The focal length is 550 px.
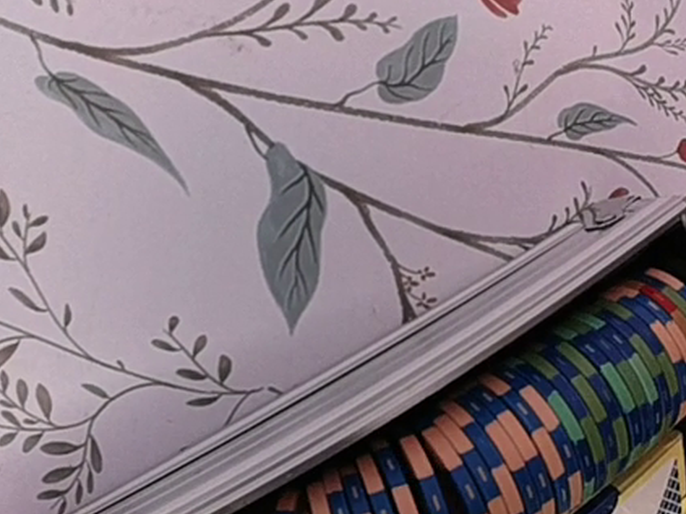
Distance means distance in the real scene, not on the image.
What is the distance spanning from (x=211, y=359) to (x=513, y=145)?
0.301ft

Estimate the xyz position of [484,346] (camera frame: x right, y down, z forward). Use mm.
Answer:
(27, 17, 101)

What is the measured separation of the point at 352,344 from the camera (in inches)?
5.00

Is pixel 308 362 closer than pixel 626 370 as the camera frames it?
No

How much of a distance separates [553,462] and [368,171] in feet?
0.245

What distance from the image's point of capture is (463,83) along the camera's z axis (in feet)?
0.438

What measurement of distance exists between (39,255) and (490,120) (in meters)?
0.112

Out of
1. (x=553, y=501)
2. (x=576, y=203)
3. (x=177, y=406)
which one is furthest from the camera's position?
(x=576, y=203)

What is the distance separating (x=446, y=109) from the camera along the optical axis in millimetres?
132

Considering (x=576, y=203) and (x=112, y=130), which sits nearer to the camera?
(x=112, y=130)

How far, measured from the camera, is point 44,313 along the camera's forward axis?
0.347 feet

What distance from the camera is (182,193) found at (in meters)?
0.114

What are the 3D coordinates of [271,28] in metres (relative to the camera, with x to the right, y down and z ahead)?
(-0.016, -0.052, 0.119)

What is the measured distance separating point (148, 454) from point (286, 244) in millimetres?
57

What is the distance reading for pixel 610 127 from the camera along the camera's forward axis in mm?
149

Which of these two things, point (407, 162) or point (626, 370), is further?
point (407, 162)

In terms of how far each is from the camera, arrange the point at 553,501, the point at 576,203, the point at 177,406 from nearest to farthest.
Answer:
the point at 553,501 → the point at 177,406 → the point at 576,203

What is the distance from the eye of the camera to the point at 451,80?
13.2cm

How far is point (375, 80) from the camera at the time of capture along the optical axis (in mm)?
126

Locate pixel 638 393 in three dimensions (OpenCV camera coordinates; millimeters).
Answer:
(61, 27, 100)

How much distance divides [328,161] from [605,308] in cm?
7.1

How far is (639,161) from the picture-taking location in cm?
15.3

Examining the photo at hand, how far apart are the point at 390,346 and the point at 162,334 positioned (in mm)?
50
